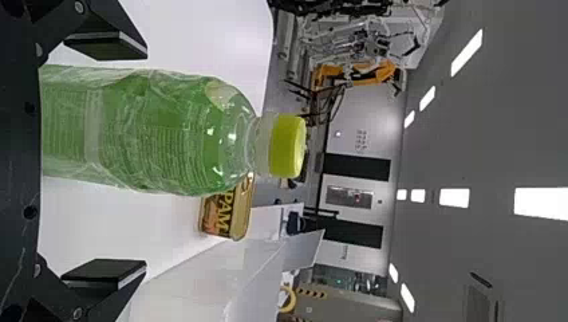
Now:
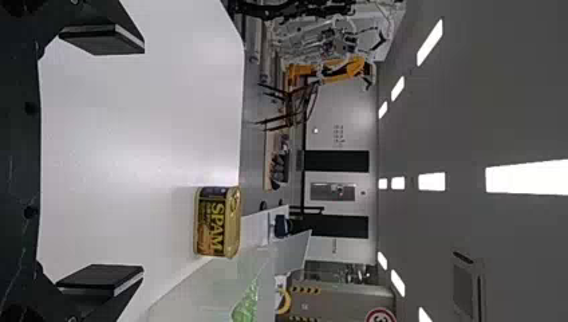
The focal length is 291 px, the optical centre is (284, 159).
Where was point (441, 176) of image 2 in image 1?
[465, 192]
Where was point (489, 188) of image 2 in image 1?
[517, 210]
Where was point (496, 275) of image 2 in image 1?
[516, 303]
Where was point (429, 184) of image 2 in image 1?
[450, 199]
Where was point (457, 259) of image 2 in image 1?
[475, 281]
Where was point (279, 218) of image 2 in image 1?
[292, 214]
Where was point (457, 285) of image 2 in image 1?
[471, 308]
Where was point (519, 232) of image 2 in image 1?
[547, 261]
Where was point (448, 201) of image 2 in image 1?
[469, 220]
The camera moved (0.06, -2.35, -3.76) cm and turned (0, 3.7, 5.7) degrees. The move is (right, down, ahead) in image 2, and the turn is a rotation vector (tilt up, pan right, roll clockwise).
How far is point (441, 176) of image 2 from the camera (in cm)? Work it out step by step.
In image 1: (465, 192)
Lens distortion: small
With the camera's turn undone = (465, 192) rotated by (0, -3.7, -5.7) degrees = (442, 174)
Parallax in y = 174 − 176 = -2 px, too small to triangulate
Depth ≈ 460.9 cm
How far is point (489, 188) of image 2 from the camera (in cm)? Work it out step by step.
In image 1: (517, 210)
Lens distortion: small
With the camera's turn undone = (517, 210) rotated by (0, -3.7, -5.7) degrees = (491, 186)
Parallax in x = 491 − 489 = 2 px, too small to triangulate
Depth ≈ 317.2 cm
